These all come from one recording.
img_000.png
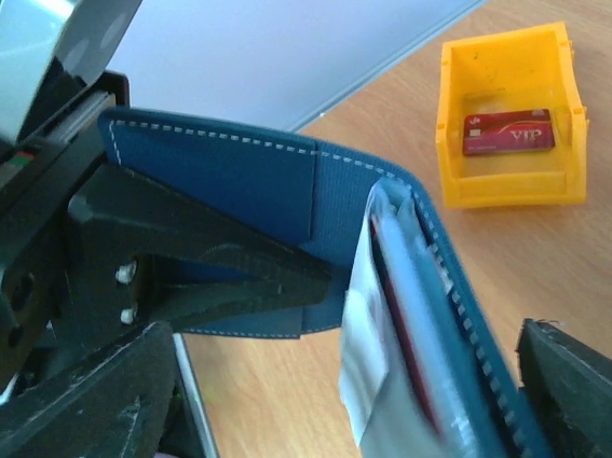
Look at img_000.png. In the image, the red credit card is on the right.
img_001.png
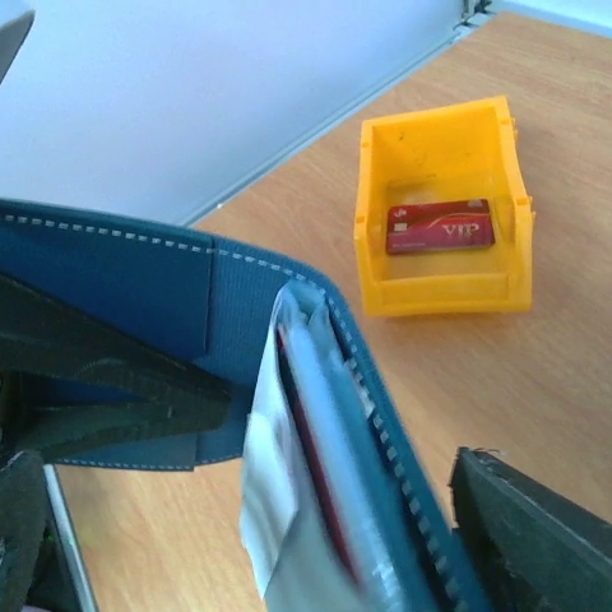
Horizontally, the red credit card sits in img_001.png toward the right.
